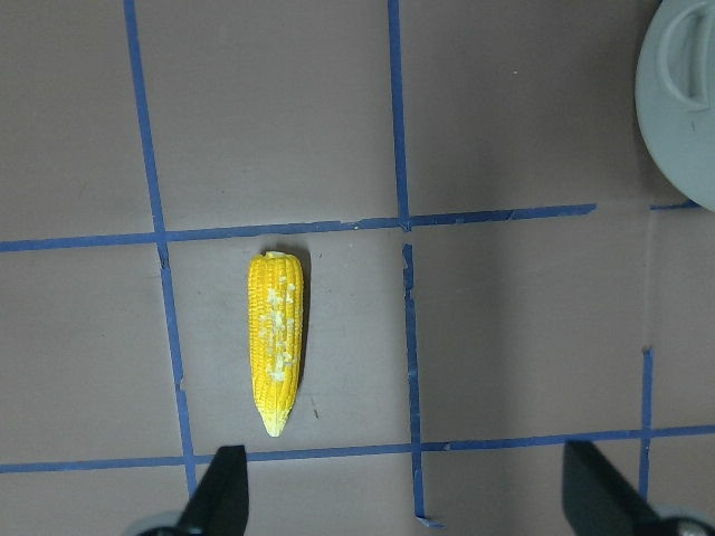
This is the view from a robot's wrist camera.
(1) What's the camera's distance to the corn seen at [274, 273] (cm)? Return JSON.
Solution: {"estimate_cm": 46.8}
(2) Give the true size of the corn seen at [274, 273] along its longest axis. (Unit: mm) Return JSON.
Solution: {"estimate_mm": 183}
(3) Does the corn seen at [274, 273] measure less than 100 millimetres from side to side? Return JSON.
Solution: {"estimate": true}
